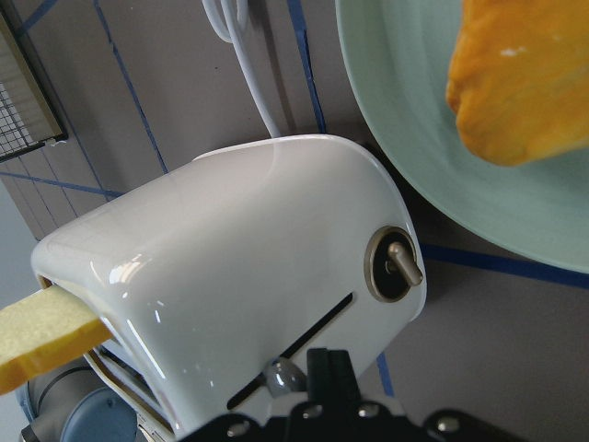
### How much further from the lens than the surface at (576, 114) is the toaster at (229, 266)? Use a full sentence.
Seen from the camera, the toaster at (229, 266) lies further off than the surface at (576, 114) by about 36 millimeters.

### Would you say the surface at (280, 158) or the surface at (409, 373) is farther from the camera? Use a full sentence.
Of the surface at (280, 158) and the surface at (409, 373), the one farther from the camera is the surface at (409, 373).

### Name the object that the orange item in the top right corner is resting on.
It is a pale green plate or shallow dish.

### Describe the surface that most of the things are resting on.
A grey surface with blue tape lines

### Estimate the camera's range to the surface at (185, 266). Use a full sentence.
Relative to the camera, the surface at (185, 266) sits at a depth of 167 millimeters.

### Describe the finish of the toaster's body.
It is smooth, glossy white, with bright reflections of light.

### How far away from the viewer does the small lever at (277, 374) sit? Use a full sentence.
The camera is separated from the small lever at (277, 374) by 162 millimeters.

